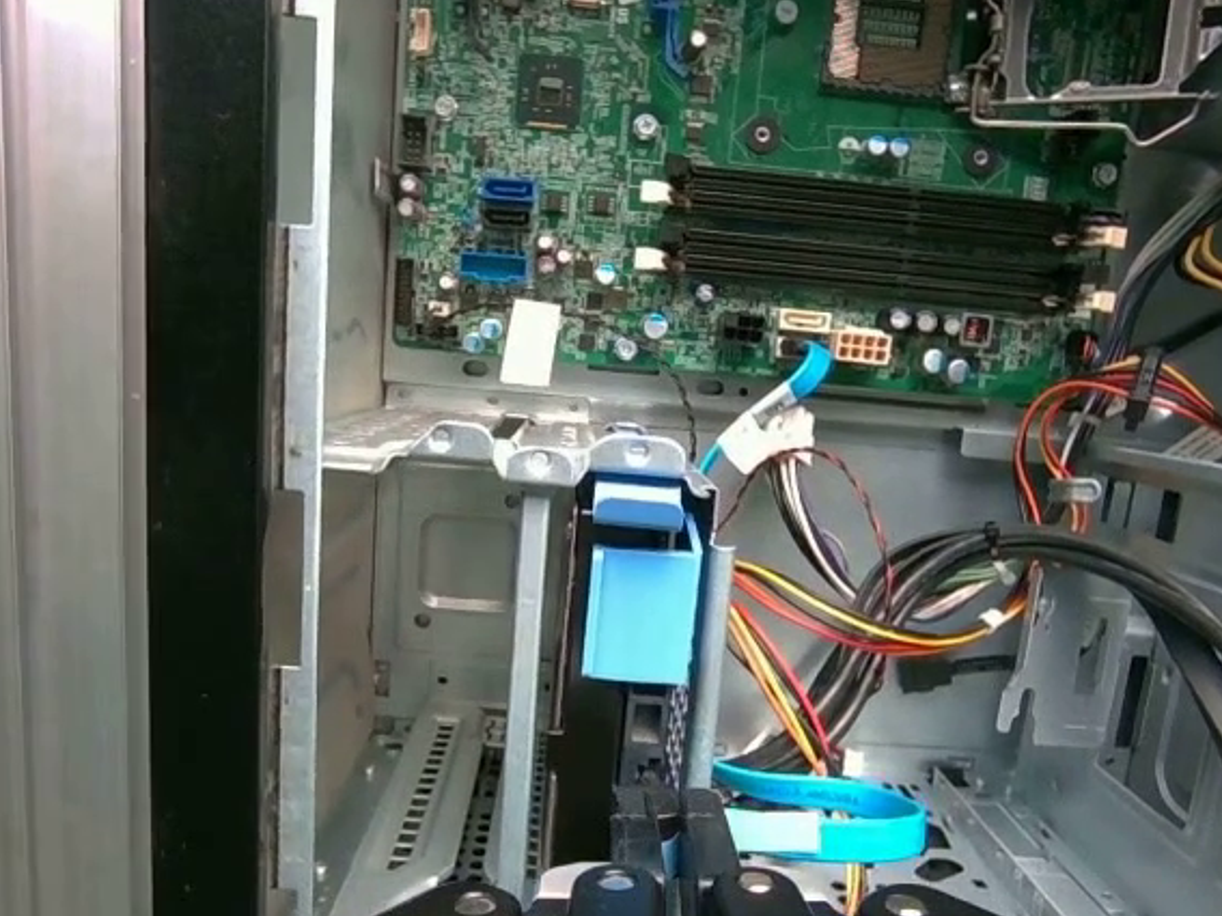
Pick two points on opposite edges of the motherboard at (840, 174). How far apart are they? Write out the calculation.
True size ≈ 24.4 cm
Opposite edges: (397, 143), (1115, 194)
Size in pixels = √((1115 − 397)² + (194 − 143)²) = 720 px
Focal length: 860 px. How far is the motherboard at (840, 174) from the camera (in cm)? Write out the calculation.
Depth = focal length × true size / size in pixels = 860 × 24.4 / 720 = 29.1 cm
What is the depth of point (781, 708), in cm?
25.4
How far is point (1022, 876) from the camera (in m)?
0.26
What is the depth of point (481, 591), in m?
0.32
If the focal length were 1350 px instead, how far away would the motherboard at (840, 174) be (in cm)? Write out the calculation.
Depth = focal length × true size / size in pixels = 1350 × 24.4 / 720 = 45.8 cm
